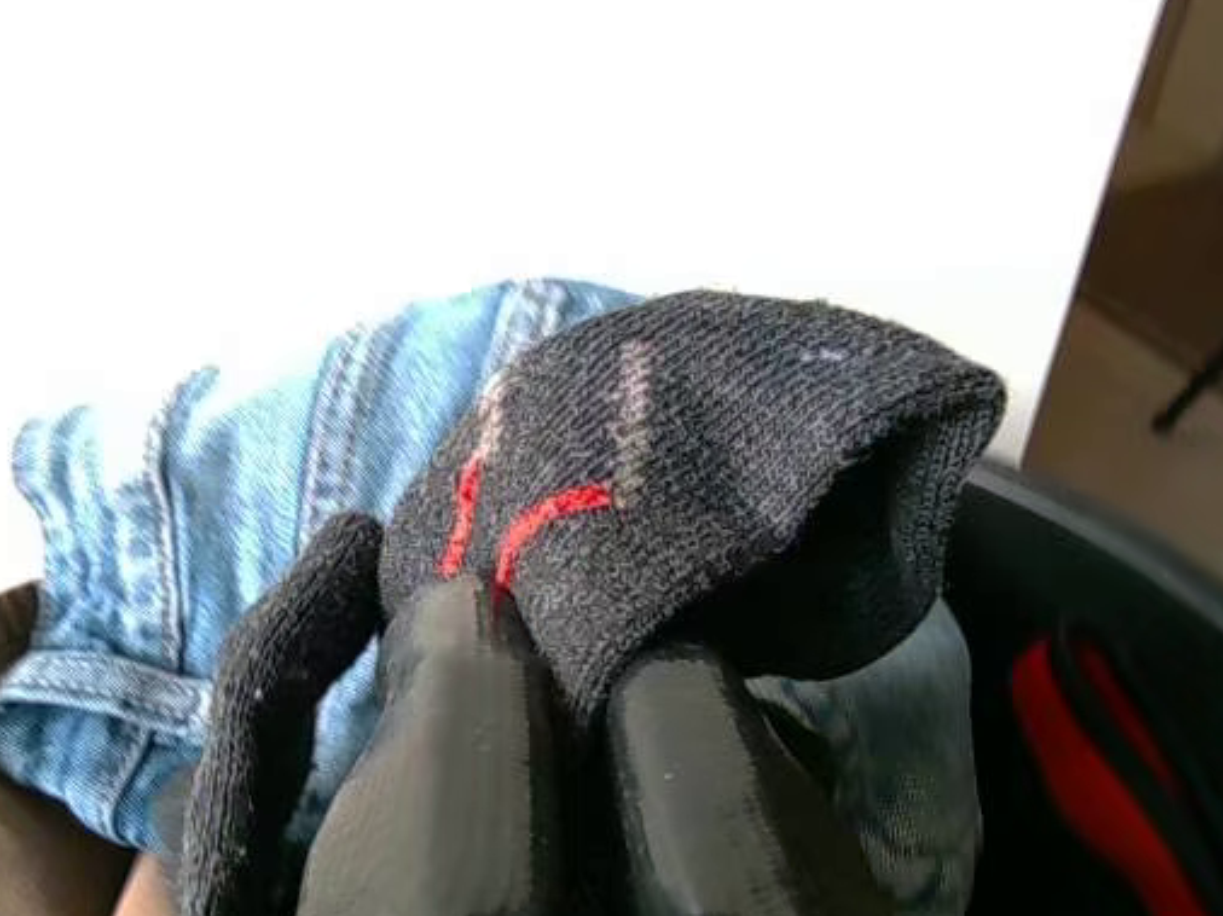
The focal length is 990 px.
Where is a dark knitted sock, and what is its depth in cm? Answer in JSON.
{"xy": [743, 460], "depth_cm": 9.1}
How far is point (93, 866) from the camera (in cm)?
21.5
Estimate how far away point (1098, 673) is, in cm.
22.3
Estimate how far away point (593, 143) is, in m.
0.340
